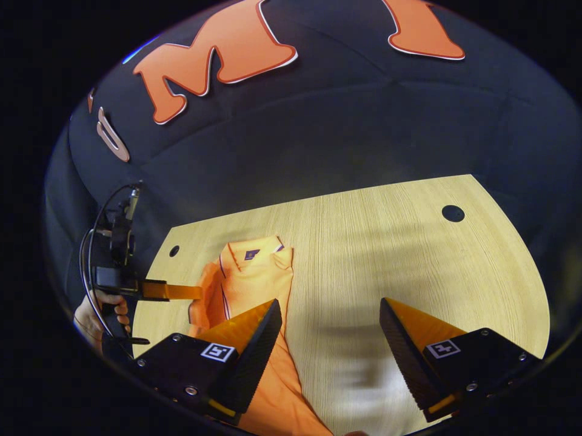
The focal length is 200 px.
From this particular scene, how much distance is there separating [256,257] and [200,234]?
0.994 feet

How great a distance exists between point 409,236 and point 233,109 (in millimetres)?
452

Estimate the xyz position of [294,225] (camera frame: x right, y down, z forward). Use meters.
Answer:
(0.008, 0.021, 0.478)

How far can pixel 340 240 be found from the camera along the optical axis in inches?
15.25

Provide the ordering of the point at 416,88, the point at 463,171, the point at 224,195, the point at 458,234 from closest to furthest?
the point at 416,88
the point at 458,234
the point at 463,171
the point at 224,195

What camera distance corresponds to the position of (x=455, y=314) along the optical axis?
17.9 centimetres

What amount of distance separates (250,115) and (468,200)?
528 mm

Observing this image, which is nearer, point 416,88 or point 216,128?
point 416,88

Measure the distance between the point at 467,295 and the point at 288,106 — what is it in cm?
49.0

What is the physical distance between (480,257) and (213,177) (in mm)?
655

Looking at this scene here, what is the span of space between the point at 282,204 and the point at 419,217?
1.215 feet

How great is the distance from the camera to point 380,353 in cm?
19.2

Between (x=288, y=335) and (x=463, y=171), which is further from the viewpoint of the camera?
(x=463, y=171)

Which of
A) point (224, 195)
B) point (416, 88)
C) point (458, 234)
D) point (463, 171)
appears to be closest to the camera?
point (416, 88)

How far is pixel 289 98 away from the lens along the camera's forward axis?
293mm

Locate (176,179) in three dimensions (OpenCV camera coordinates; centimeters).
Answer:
(-36.3, -13.4, 51.9)

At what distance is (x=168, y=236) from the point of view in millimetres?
719

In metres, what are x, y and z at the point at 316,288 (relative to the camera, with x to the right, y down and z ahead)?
(0.043, 0.144, 0.326)

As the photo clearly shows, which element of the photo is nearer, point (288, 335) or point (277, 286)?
point (288, 335)

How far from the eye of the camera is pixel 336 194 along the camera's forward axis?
50.8 cm

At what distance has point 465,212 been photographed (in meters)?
0.29

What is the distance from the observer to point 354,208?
443 millimetres

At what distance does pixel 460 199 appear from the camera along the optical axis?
0.32 meters
